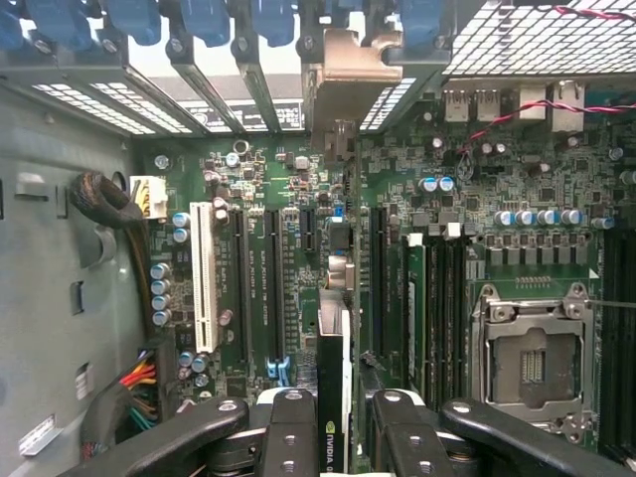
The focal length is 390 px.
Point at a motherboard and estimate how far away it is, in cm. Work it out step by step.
Pixel: (471, 240)
Edges: (152, 276), (603, 274)
Size in pixels = √((603 - 152)² + (276 - 274)²) = 451 px
True size ≈ 27.2 cm
Distance from the camera = focal length × true size / size in pixels = 390 × 27.2 / 451 = 23.5 cm
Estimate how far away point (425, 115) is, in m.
0.22
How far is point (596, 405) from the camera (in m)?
0.24
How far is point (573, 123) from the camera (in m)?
0.20
